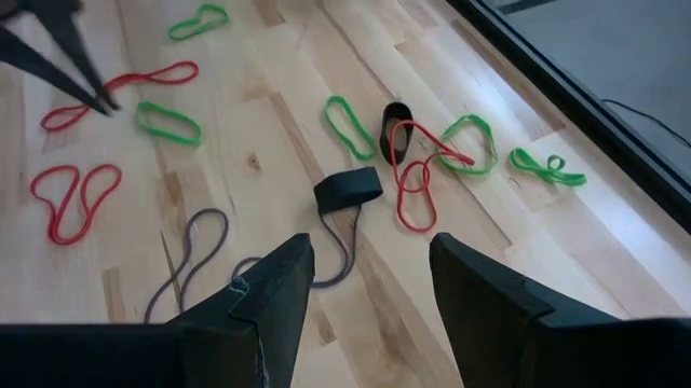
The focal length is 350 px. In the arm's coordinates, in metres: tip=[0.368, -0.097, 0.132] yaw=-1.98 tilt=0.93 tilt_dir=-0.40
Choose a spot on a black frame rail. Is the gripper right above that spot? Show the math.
Black frame rail: pixel (644, 163)
Where the gripper would land: (363, 336)
Error right in the picture ≈ 0.226 m
Error up in the picture ≈ 0.124 m
Picture right, in the arm's axes = (cos(yaw), sin(yaw)) = (cos(-1.98), sin(-1.98)) = (-0.398, -0.917)
Picture up, in the arm's axes = (-sin(yaw), cos(yaw)) = (0.917, -0.398)
Move = error right × picture right + error up × picture up = 0.226 × (-0.398, -0.917) + 0.124 × (0.917, -0.398) = (0.024, -0.257) m
Target = tip + move = (0.368, -0.097) + (0.024, -0.257) = (0.392, -0.354) m
Length of the move = √(0.024² + (-0.257)²) = 0.258 m
Lined up (within 0.02 m)? 0.258 ≥ 0.02, so no
